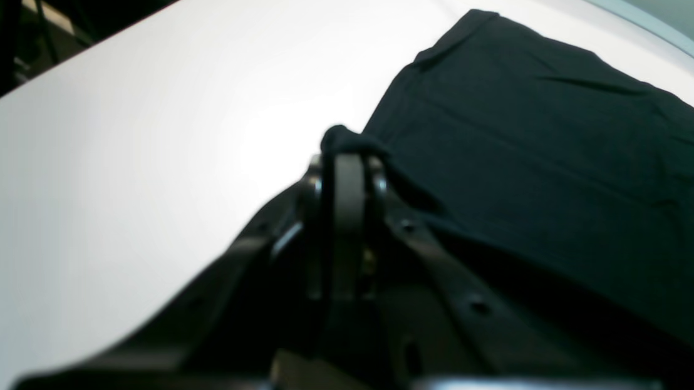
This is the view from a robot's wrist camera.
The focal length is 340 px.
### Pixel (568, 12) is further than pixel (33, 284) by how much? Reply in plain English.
Roughly 0.310 m.

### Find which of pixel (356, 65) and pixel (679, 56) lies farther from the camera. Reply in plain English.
That would be pixel (679, 56).

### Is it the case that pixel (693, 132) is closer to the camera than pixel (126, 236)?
No

